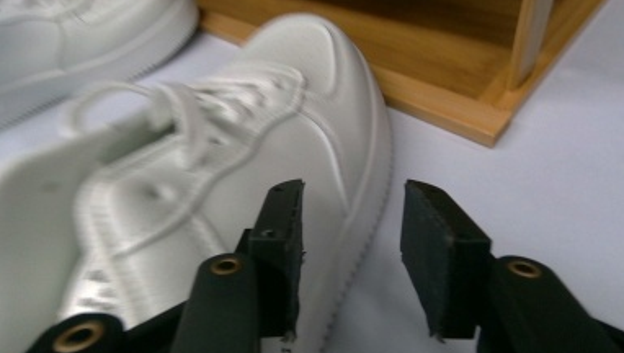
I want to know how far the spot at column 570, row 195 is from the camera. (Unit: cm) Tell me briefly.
That's 15.9 cm.

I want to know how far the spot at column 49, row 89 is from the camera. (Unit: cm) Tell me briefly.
That's 33.5 cm.

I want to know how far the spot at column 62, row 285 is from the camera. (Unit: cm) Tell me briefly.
That's 12.8 cm.

